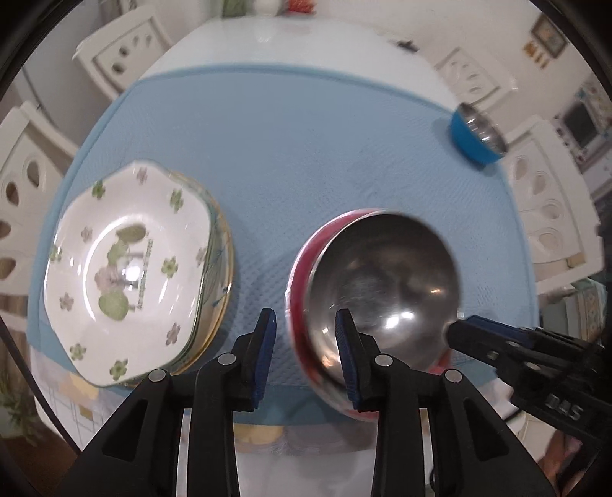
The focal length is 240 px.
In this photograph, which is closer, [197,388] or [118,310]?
[197,388]

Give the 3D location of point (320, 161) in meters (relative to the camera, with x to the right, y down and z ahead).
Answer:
(0.018, -0.104, 0.250)

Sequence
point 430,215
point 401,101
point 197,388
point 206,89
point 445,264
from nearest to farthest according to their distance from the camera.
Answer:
point 197,388, point 445,264, point 430,215, point 206,89, point 401,101

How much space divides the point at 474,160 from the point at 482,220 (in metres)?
0.13

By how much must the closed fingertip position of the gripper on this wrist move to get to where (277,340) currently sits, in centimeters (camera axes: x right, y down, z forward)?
(-2.2, 3.6, 5.4)

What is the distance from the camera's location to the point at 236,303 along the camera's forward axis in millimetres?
190

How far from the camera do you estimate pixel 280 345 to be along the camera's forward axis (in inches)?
7.24

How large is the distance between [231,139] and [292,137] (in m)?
0.07

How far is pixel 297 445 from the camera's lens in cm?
15.6

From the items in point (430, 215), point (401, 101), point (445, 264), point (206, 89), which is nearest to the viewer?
point (445, 264)

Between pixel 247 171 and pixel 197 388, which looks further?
pixel 247 171

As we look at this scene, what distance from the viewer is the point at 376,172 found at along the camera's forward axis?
0.842 feet

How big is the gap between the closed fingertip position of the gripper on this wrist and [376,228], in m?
0.07

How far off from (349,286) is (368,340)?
2.67 inches

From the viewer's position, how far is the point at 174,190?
0.16 metres

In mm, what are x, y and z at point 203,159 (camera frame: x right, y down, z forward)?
(-112, -106, 231)

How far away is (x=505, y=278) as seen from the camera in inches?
9.39

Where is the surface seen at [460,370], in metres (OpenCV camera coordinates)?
(0.171, 0.127, 0.192)

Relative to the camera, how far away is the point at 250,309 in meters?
0.19

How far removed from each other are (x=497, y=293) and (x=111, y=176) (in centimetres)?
45.7

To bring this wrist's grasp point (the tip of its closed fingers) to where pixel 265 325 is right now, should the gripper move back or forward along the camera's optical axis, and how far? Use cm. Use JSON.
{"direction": "back", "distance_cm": 2.9}

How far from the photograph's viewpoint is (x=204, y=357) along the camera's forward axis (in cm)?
17.0

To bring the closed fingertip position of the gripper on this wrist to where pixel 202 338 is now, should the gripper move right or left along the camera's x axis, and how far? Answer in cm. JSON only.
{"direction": "left", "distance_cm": 7.2}

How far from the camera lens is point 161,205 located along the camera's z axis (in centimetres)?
17.0

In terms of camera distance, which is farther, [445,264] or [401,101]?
[401,101]

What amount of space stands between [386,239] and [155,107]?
1.210 ft

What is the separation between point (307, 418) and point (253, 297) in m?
0.12
